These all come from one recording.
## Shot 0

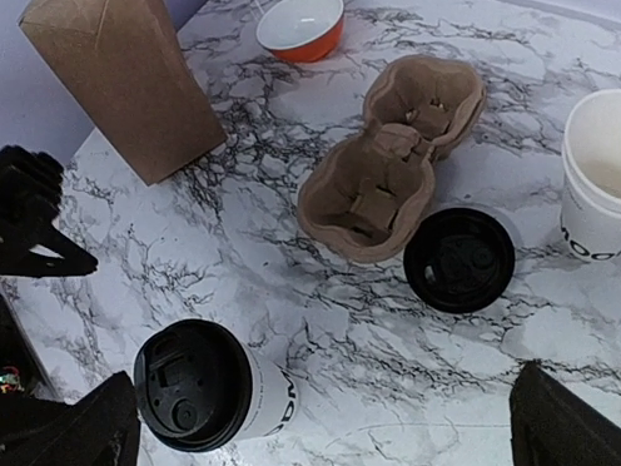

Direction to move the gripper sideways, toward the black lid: right.
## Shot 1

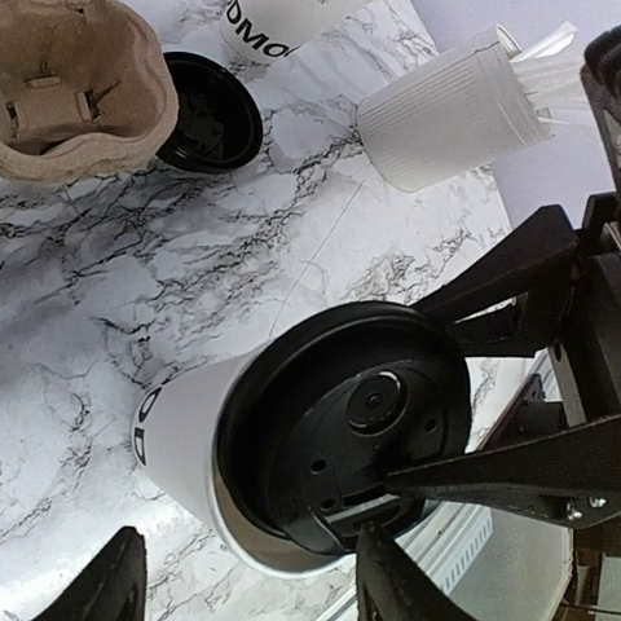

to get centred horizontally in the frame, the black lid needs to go right.
